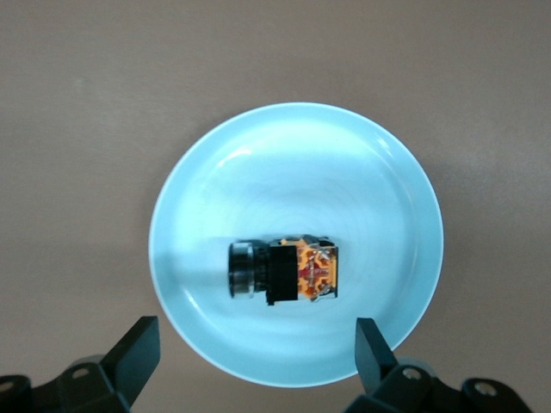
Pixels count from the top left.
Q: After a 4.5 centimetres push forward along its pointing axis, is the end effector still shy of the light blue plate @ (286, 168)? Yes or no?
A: Yes.
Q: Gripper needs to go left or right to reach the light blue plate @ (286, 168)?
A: Right.
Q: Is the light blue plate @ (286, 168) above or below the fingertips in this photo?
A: Above.
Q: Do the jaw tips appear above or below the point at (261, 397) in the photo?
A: Above.
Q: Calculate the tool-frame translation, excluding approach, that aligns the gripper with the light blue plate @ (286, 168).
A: 1.5 centimetres to the right / 8.4 centimetres up.
